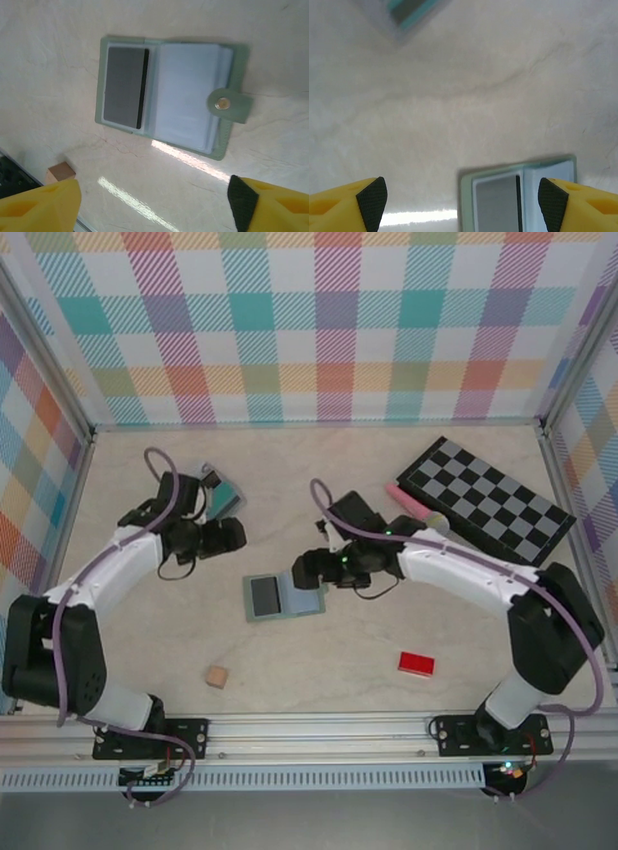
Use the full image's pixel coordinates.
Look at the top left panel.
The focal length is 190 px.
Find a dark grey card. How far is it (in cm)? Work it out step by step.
Location: (124, 87)
Edges: (121, 124), (129, 47)
Size in pixels = √((129 − 121)² + (124 − 47)²) = 77 px
True size ≈ 8.4 cm
Depth = focal length × true size / size in pixels = 190 × 8.4 / 77 = 20.7 cm
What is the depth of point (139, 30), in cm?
20.1
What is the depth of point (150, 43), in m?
0.195
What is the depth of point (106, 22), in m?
0.221
